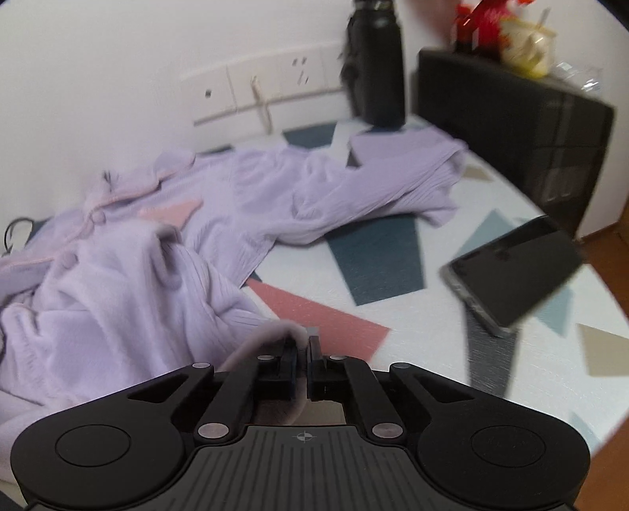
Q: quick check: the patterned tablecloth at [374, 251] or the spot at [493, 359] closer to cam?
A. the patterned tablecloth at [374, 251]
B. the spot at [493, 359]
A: B. the spot at [493, 359]
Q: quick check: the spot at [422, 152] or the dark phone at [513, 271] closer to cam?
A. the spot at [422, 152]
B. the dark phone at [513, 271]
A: B. the dark phone at [513, 271]
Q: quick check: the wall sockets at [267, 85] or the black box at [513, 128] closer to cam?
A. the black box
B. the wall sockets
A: A. the black box
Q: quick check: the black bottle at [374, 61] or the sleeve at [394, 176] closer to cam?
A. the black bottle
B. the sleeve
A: B. the sleeve
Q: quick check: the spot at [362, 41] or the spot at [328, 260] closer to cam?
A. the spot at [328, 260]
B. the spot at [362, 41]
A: A. the spot at [328, 260]
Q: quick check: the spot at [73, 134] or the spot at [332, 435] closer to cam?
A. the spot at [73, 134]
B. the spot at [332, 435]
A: B. the spot at [332, 435]
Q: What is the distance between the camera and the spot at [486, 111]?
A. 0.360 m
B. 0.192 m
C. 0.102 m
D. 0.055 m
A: A. 0.360 m
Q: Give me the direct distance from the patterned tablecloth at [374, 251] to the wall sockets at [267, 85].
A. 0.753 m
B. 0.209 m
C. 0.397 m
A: C. 0.397 m
